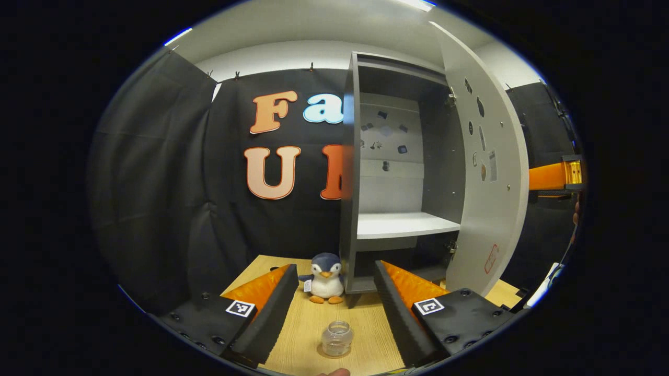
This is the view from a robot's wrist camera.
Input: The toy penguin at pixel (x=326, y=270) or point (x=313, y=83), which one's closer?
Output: toy penguin at pixel (x=326, y=270)
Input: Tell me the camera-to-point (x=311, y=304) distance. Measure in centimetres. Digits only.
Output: 47.6
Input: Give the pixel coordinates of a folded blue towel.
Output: folded blue towel not found
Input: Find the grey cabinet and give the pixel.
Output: (x=397, y=173)
